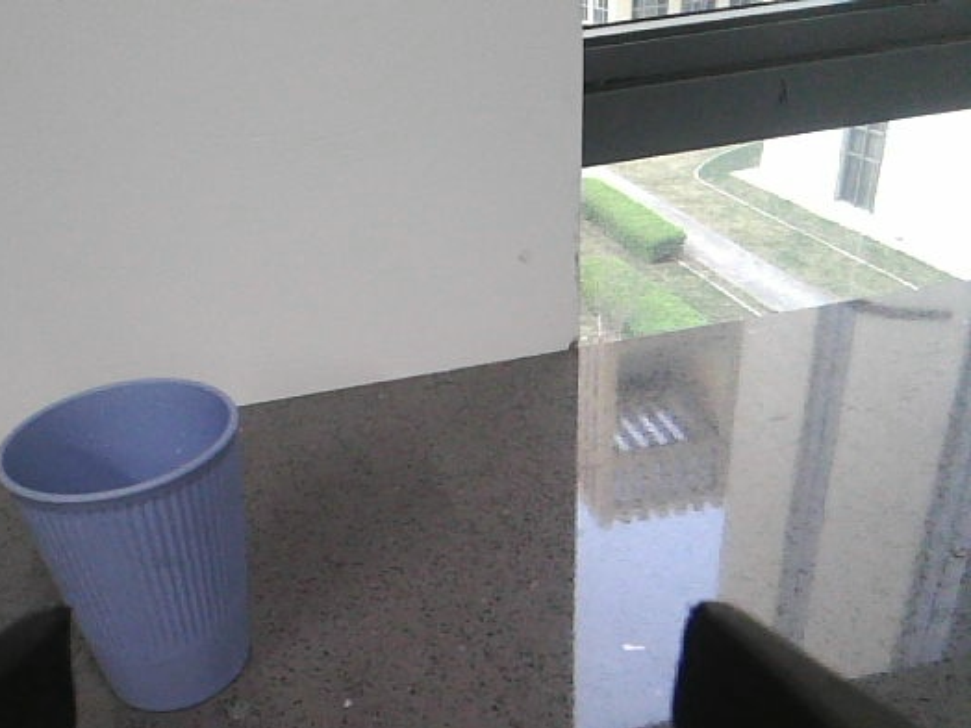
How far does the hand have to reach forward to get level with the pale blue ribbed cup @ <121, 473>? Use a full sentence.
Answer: In the gripper's forward direction, the gap from the tips to the pale blue ribbed cup @ <121, 473> measures 225 mm.
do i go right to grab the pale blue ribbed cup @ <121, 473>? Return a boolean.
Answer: False
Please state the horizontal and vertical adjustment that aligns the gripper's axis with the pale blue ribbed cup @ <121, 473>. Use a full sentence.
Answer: Aligning the claw with the pale blue ribbed cup @ <121, 473> in the end effector's frame takes 99 mm to the left and 70 mm down.
